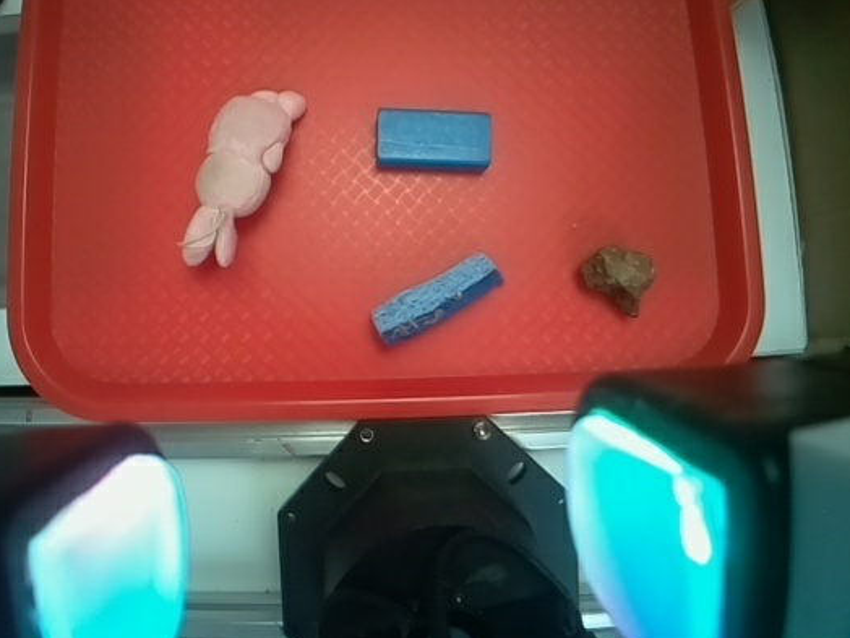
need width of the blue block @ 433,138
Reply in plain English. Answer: Edge to edge, the blue block @ 433,138 spans 3 cm.
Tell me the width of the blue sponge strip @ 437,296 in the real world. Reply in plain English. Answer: For the blue sponge strip @ 437,296, the width is 2 cm.
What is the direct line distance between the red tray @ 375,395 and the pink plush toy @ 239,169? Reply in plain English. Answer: The vector from the red tray @ 375,395 to the pink plush toy @ 239,169 has a length of 14 cm.
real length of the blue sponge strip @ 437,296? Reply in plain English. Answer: Taking its longest dimension, the blue sponge strip @ 437,296 measures about 7 cm.
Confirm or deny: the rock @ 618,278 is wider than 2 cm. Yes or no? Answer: yes
